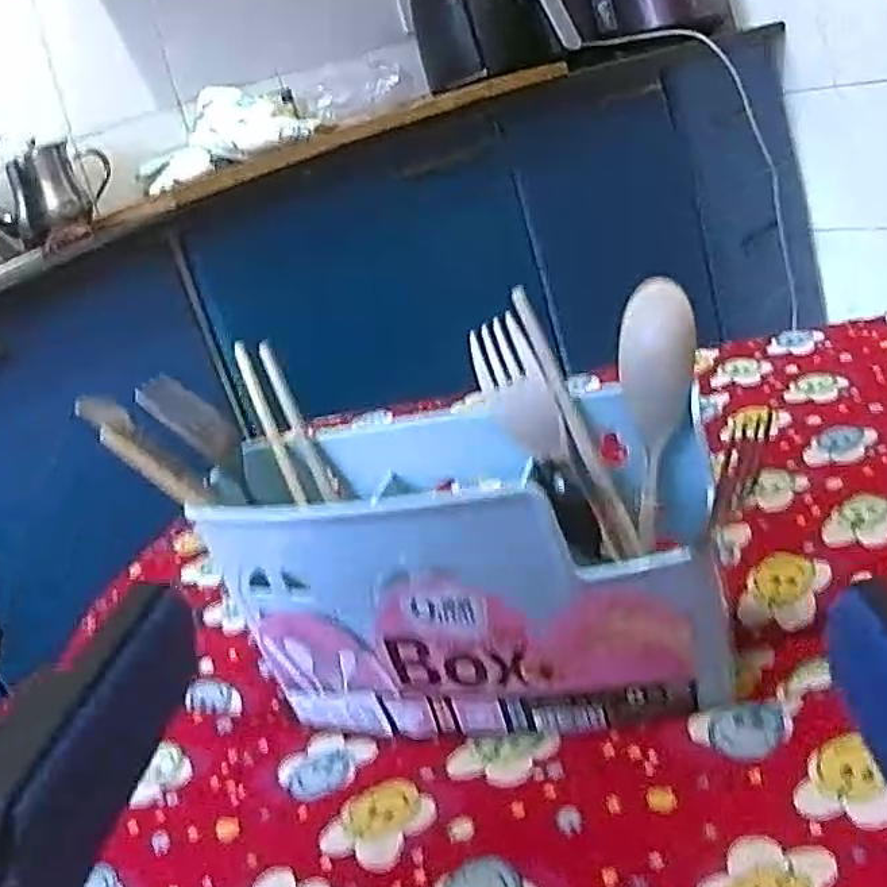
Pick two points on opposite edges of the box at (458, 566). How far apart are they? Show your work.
Real size ≈ 12.6 cm
Opposite edges: (440, 412), (479, 732)
Apparent size = √((479 - 440)² + (732 - 412)²) = 322 px
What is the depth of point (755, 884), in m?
0.195
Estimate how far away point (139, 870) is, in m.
0.251
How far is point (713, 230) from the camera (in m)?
1.419
